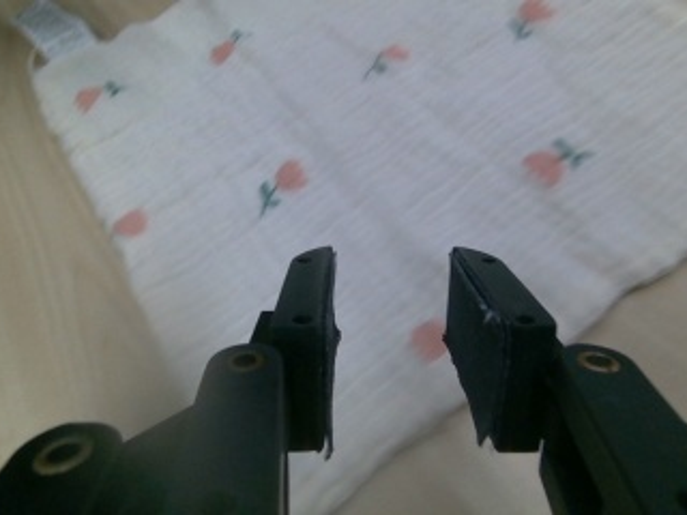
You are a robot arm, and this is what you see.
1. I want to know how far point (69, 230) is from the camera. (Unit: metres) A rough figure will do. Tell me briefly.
Relative to the camera, point (69, 230) sits at a depth of 0.21 metres.
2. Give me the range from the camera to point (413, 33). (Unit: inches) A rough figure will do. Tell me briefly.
Measured from the camera, point (413, 33) is 9 inches away.
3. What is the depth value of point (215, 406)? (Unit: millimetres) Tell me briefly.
The camera sees point (215, 406) at a depth of 61 millimetres.
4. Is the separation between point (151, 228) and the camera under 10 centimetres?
no
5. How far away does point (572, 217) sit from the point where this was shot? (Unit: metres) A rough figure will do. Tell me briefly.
Seen from the camera, point (572, 217) lies at a depth of 0.17 metres.
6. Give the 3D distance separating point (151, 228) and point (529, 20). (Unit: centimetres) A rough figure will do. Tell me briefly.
The distance of point (151, 228) from point (529, 20) is about 20 centimetres.
